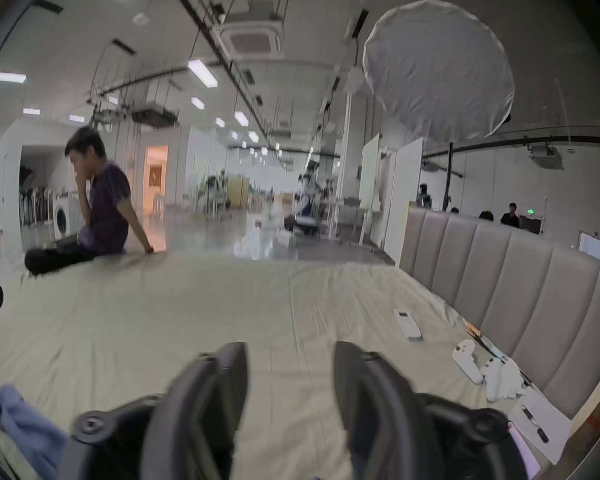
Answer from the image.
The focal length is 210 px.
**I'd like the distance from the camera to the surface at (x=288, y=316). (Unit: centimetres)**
Depth: 65.1 cm.

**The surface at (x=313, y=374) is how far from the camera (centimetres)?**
About 39.9 cm from the camera.

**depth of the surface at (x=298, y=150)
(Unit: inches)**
About 262.8 in.

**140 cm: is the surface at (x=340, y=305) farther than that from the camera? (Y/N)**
N.

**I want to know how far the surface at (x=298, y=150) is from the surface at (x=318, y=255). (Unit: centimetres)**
~435.2 cm

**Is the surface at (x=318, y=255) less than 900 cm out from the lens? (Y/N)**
Y.

